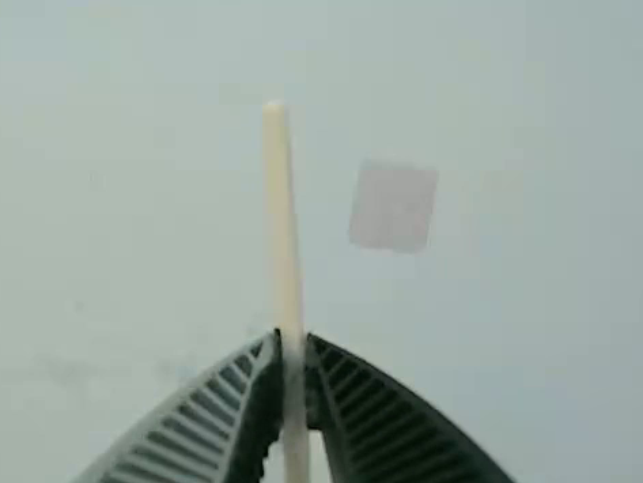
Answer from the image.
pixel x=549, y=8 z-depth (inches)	15.7
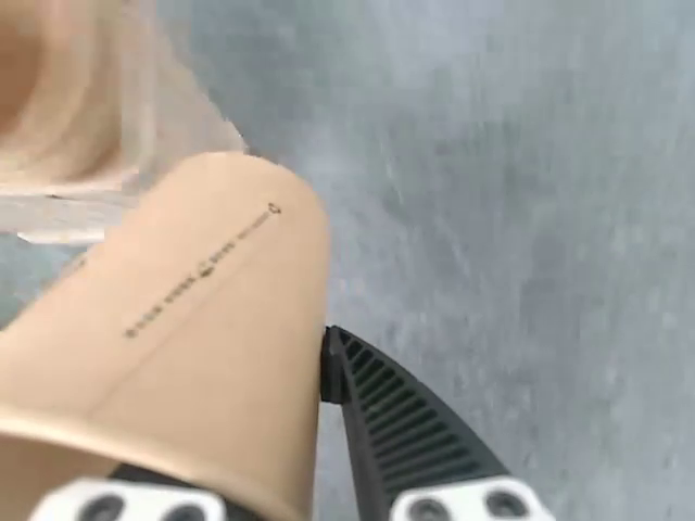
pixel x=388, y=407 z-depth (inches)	3.9
